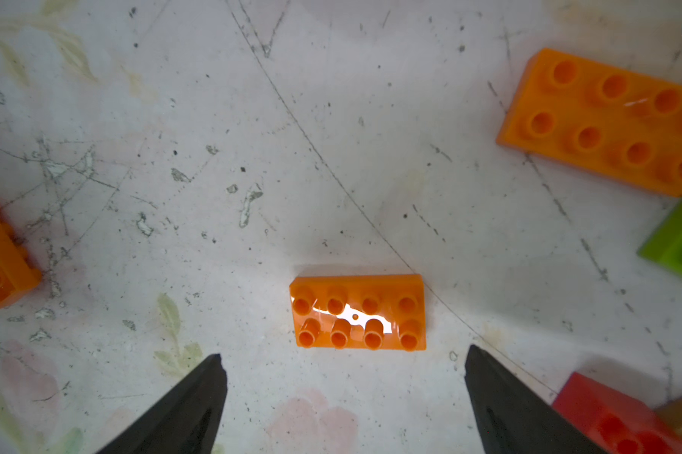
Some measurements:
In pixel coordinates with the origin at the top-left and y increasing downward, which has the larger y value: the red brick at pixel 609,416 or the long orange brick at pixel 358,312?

The red brick.

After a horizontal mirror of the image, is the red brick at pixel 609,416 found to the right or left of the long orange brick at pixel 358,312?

Left.

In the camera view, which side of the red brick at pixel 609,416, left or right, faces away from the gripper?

Right.

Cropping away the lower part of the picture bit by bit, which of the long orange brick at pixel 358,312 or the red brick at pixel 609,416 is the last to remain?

The long orange brick.

